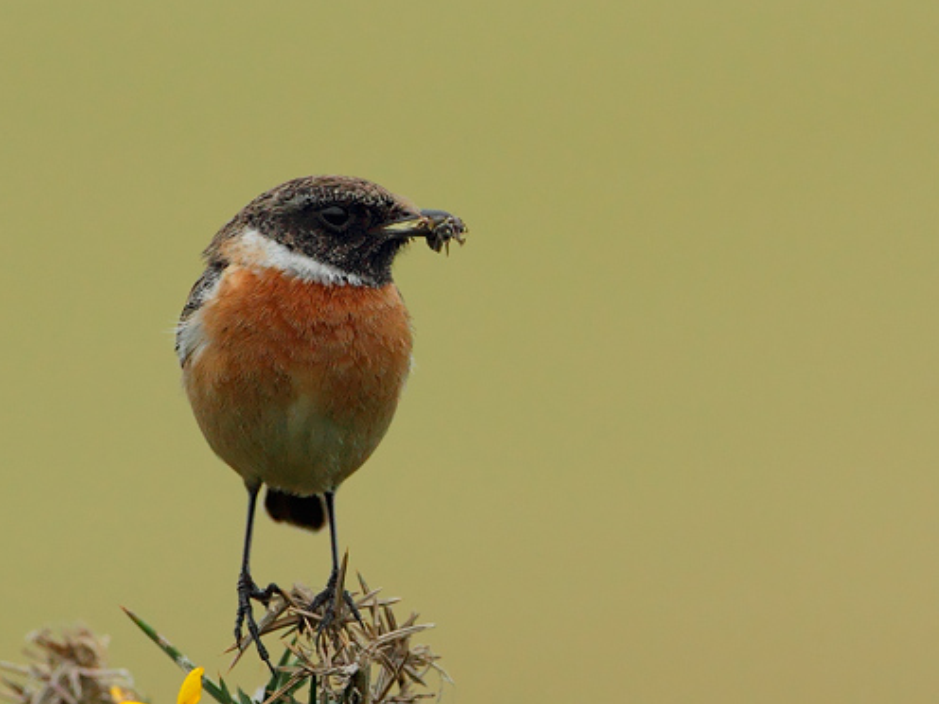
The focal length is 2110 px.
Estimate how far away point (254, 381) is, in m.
0.511
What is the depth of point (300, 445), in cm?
50.7
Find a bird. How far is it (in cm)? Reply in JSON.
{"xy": [301, 352], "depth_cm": 51.2}
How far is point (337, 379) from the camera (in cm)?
50.8
